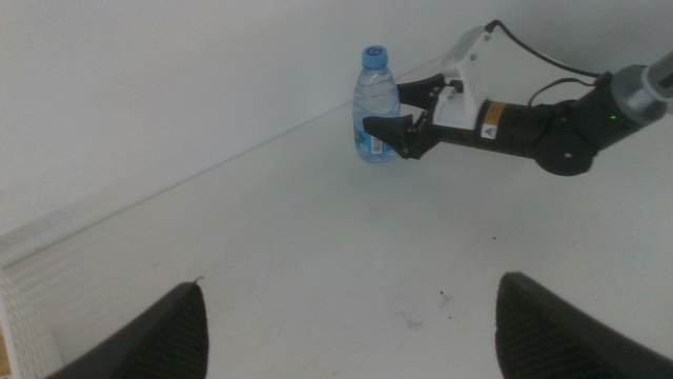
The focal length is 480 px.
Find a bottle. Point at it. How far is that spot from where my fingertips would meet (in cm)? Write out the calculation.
Where the fingertips would meet: at (352, 314), depth ≈ 11.9 cm
Bottle: at (374, 94), depth ≈ 60.4 cm
Forward = object depth - fingertip depth = 60.4 - 11.9 = 48.5 cm
Right of the fingertips ≈ 4.4 cm
Down from the fingertips ≈ -15.2 cm
Straight-line distance = √(forward² + right² + down²) = √(48.5² + 4.4² + (-15.2)²) = 51.0 cm
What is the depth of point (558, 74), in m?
0.776
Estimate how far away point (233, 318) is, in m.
0.535
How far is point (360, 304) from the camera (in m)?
0.531
